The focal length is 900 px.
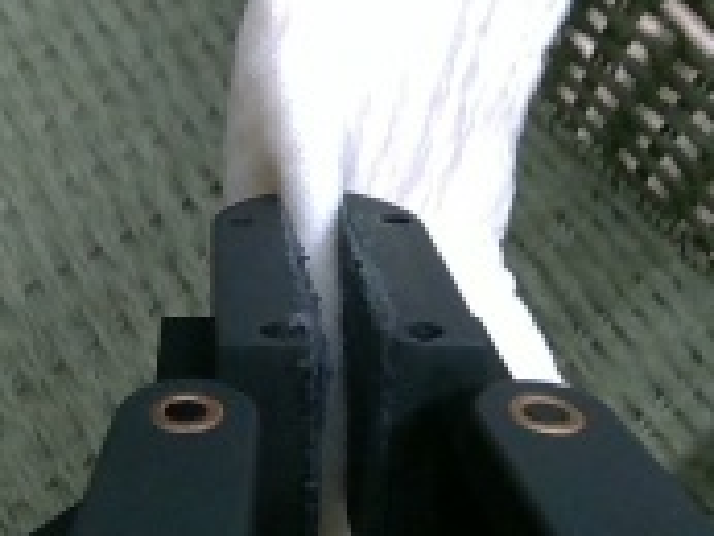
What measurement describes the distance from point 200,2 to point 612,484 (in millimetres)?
276

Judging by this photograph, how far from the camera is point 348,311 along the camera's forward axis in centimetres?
9.4

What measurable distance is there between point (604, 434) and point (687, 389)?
0.210 meters

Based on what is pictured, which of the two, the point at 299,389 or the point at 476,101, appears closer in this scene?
the point at 299,389

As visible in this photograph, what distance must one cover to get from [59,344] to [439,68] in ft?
0.493

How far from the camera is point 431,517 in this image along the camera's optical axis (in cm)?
8.4

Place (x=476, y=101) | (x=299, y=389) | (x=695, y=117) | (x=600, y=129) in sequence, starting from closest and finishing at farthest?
(x=299, y=389)
(x=476, y=101)
(x=695, y=117)
(x=600, y=129)

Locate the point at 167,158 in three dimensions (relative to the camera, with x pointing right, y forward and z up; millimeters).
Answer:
(-60, 278, 35)

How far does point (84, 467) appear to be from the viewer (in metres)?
0.229

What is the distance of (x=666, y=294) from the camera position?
0.282 meters

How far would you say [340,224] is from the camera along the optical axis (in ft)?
0.331

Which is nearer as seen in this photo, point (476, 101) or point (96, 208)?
point (476, 101)

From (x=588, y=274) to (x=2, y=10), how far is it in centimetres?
21.3

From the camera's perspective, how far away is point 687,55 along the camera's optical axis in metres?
0.247

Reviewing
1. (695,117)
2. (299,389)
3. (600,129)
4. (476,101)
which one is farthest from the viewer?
(600,129)

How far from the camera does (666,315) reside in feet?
0.912

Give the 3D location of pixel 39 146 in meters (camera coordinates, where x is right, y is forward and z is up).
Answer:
(-0.101, 0.272, 0.039)

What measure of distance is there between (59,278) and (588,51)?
0.556ft

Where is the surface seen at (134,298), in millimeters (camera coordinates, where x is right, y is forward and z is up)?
(-65, 254, -9)

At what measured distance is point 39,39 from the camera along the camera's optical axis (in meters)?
0.292

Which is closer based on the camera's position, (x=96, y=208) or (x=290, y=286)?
(x=290, y=286)

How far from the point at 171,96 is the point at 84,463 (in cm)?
12.3

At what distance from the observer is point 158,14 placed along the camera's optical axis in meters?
0.304
